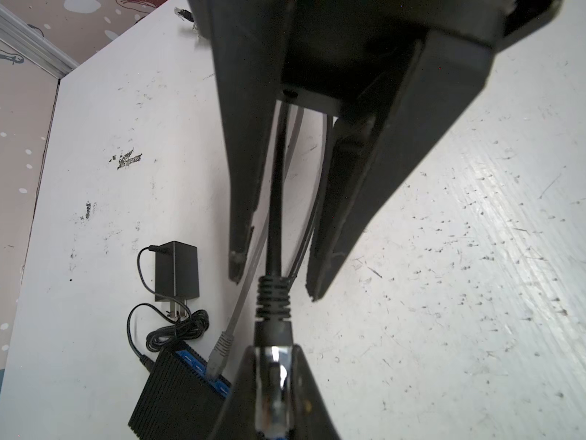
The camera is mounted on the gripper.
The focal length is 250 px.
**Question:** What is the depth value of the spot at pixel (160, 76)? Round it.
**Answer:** 14 in

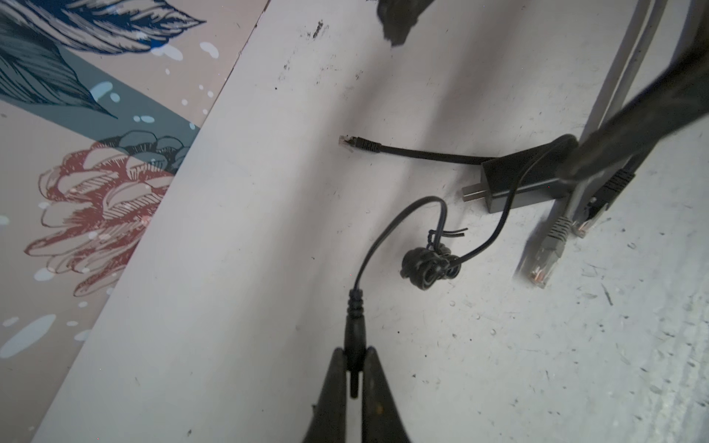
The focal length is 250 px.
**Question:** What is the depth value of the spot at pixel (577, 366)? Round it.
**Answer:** 6 in

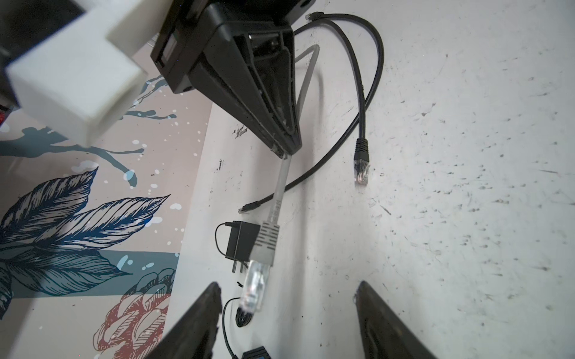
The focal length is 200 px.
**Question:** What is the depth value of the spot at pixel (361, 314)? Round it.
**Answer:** 3 in

